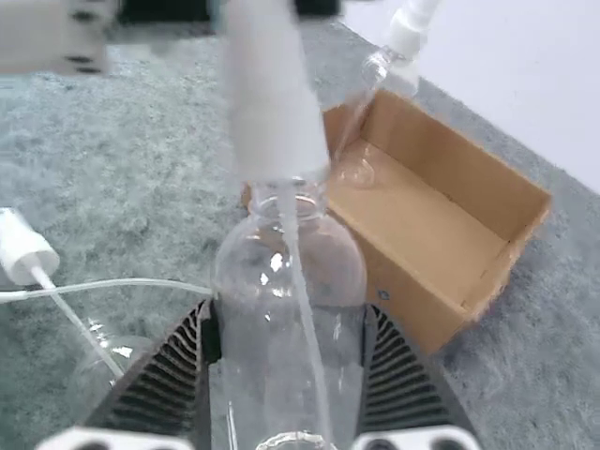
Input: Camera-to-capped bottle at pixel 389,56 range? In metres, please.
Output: About 0.313 meters
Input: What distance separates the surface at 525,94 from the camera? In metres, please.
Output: About 0.517 meters
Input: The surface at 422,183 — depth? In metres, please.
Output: About 0.444 meters
